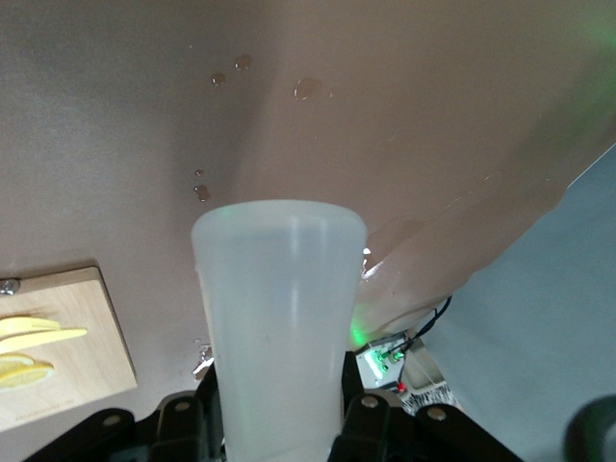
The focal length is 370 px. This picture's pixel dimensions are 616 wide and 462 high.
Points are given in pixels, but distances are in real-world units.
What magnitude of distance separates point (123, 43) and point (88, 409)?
25.16 inches

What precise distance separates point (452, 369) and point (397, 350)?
97.0 cm

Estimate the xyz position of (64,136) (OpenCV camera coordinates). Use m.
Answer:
(-0.163, -0.064, 0.246)

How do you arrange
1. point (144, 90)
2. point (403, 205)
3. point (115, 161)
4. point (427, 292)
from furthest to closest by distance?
1. point (427, 292)
2. point (403, 205)
3. point (115, 161)
4. point (144, 90)

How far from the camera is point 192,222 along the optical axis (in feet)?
1.20

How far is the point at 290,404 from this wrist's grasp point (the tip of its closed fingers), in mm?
38

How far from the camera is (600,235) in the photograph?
3.987ft

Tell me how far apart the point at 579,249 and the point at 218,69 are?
1436mm

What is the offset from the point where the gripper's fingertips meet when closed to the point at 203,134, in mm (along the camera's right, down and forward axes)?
(-72, -136, 125)

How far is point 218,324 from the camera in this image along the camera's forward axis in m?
0.13

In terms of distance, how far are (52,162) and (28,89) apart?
0.185 feet

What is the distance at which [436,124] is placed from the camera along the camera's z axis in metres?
0.40

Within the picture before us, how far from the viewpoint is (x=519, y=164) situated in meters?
0.56

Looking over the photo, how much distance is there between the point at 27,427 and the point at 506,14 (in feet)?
2.73

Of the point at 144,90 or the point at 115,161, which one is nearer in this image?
the point at 144,90

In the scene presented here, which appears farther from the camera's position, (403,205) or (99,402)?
(99,402)

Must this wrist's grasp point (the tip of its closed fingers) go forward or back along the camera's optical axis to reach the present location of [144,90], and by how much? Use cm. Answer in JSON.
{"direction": "forward", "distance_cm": 8.0}

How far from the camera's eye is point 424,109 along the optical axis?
0.37 metres

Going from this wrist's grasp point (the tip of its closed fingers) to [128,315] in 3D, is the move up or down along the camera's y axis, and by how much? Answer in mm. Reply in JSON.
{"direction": "down", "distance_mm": 41}

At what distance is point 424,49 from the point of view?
0.31 m

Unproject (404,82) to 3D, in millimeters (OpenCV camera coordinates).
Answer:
(84, -133, 329)

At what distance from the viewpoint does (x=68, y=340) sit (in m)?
0.41

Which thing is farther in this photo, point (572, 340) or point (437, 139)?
point (572, 340)

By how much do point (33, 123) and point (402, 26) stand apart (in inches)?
10.46

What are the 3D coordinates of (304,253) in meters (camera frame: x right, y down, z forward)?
(-0.002, 0.007, 0.124)

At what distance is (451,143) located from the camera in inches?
17.34

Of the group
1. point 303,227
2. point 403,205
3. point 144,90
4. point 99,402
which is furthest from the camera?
point 99,402
